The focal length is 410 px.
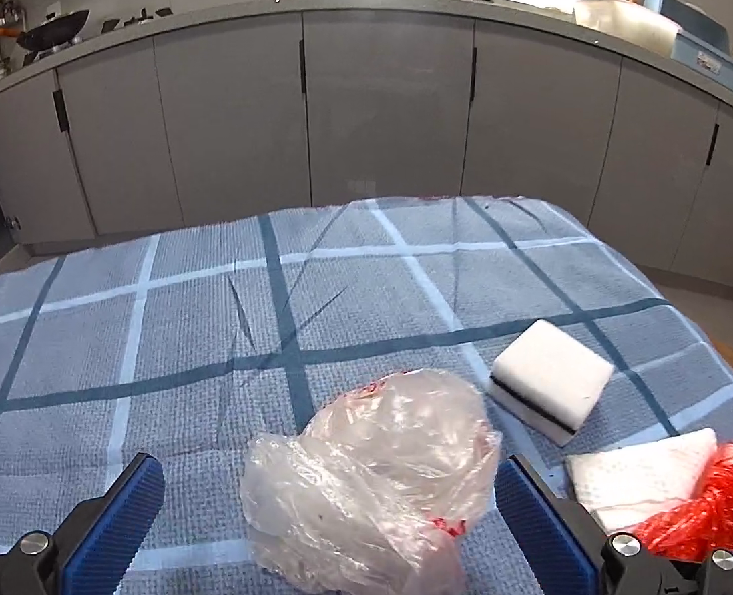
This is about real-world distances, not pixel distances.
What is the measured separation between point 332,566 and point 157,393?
0.496 feet

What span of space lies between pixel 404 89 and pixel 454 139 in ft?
0.618

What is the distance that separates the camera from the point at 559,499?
0.268ft

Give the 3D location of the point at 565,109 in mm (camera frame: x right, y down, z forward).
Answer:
(544, -521, 944)

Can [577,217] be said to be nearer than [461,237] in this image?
No

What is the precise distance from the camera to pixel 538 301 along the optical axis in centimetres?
28.9

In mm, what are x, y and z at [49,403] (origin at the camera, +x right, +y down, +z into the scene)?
(-194, 61, 192)

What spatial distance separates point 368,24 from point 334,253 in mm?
853

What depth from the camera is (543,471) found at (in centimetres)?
17.8

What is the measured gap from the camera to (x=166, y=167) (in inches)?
43.67

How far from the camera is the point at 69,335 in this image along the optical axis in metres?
0.241

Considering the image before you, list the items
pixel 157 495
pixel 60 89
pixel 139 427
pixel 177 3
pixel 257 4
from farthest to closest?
pixel 177 3, pixel 60 89, pixel 257 4, pixel 139 427, pixel 157 495

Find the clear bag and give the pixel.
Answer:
(374, 505)

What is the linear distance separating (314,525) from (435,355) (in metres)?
0.146

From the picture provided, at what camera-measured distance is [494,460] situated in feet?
0.443

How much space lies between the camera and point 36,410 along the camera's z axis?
0.611 feet

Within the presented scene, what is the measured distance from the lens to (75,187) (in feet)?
3.687

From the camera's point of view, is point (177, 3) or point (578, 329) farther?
point (177, 3)
